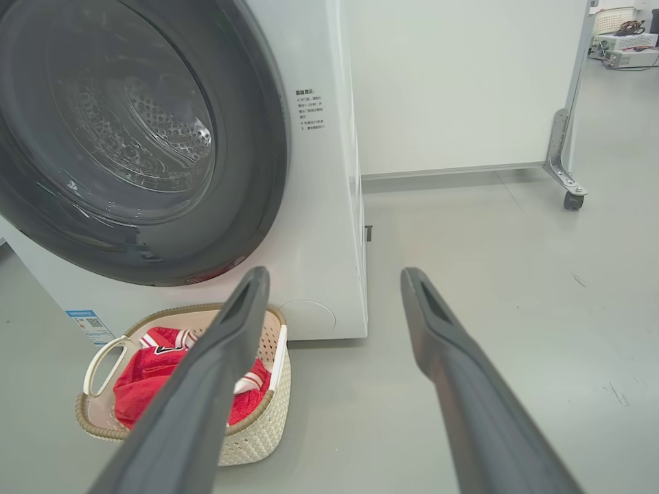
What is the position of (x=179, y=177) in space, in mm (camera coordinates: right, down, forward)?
(-215, -100, 482)

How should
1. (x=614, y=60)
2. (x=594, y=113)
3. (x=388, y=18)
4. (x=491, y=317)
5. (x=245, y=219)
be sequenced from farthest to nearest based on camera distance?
1. (x=614, y=60)
2. (x=594, y=113)
3. (x=388, y=18)
4. (x=491, y=317)
5. (x=245, y=219)

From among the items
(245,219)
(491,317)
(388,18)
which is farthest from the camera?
(388,18)

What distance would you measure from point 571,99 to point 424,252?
0.580 m

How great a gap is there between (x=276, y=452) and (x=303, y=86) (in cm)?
51.6

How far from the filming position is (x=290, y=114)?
0.406 m

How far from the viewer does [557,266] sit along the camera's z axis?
0.762 metres

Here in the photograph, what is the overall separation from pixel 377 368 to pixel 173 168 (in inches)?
18.60

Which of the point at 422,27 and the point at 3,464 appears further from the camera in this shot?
the point at 422,27

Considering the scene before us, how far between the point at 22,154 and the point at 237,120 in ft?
1.115

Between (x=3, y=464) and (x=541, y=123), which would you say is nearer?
(x=3, y=464)

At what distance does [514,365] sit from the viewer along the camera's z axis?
568 millimetres

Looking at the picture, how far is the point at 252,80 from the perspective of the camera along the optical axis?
14.25 inches

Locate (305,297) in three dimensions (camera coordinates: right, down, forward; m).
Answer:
(-0.041, 0.086, 0.570)

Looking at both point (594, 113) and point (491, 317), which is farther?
point (594, 113)

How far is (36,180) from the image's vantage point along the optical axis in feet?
1.554

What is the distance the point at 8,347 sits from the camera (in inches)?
30.22

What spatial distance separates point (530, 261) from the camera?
31.14 inches

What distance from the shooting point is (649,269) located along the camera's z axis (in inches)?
27.98

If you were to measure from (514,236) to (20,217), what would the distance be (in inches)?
39.93

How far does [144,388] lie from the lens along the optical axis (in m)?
0.462

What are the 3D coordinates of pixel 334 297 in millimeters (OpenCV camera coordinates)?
(8, 86, 569)

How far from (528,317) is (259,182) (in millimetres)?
577
